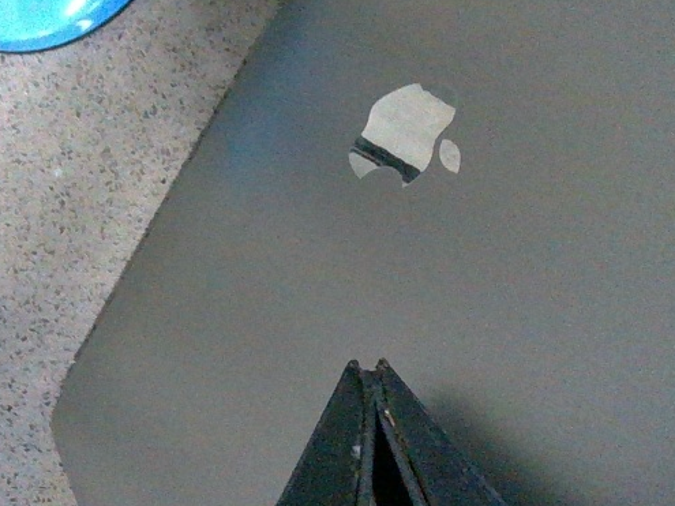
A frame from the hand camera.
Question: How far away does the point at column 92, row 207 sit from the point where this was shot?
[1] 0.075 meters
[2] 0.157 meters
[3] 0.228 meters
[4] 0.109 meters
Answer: 3

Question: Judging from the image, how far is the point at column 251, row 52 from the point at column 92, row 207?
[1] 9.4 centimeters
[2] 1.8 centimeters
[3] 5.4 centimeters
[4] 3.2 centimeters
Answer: 1

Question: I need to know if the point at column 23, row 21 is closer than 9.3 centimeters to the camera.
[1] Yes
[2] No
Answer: 2

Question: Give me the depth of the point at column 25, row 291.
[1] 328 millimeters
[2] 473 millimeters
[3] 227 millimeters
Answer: 3

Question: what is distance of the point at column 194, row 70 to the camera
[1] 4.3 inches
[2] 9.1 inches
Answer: 2

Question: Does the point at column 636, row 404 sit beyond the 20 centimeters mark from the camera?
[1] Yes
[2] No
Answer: 2

